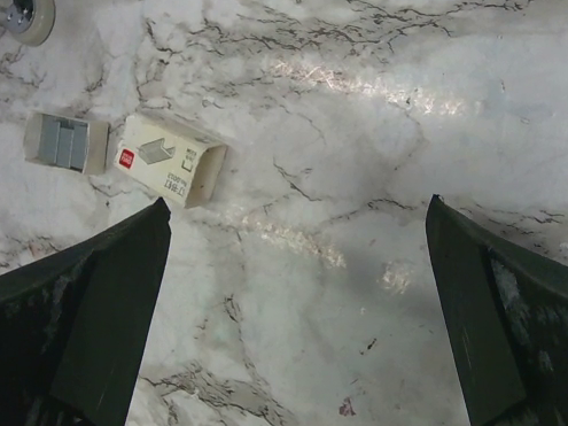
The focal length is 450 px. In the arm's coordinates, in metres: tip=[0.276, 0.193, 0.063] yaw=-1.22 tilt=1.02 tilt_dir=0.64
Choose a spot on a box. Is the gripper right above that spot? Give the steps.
Box: pixel (169, 155)
Going straight down, the gripper lands at: (349, 212)
Offset right in the picture ≈ -0.085 m
Offset up in the picture ≈ 0.028 m
Picture right, in the arm's axes = (cos(yaw), sin(yaw)) = (cos(-1.22), sin(-1.22)) = (0.344, -0.939)
Picture up, in the arm's axes = (-sin(yaw), cos(yaw)) = (0.939, 0.344)
Move = offset right * picture right + offset up * picture up = -0.085 * (0.344, -0.939) + 0.028 * (0.939, 0.344) = (-0.003, 0.089) m
New position = tip + move = (0.276, 0.193) + (-0.003, 0.089) = (0.273, 0.282) m
Distance to move = sqrt((-0.003)^2 + 0.089^2) = 0.089 m
Lined up (within 0.02 m)? 0.089 >= 0.02, so no
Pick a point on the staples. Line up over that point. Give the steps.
Staples: pixel (64, 141)
Going straight down, the gripper lands at: (349, 212)
Offset right in the picture ≈ -0.167 m
Offset up in the picture ≈ 0.040 m
Picture right, in the arm's axes = (cos(yaw), sin(yaw)) = (cos(-1.22), sin(-1.22)) = (0.344, -0.939)
Picture up, in the arm's axes = (-sin(yaw), cos(yaw)) = (0.939, 0.344)
Move = offset right * picture right + offset up * picture up = -0.167 * (0.344, -0.939) + 0.040 * (0.939, 0.344) = (-0.020, 0.171) m
New position = tip + move = (0.276, 0.193) + (-0.020, 0.171) = (0.256, 0.364) m
Distance to move = sqrt((-0.020)^2 + 0.171^2) = 0.172 m
Lined up before moving (within 0.02 m)? 0.172 >= 0.02, so no
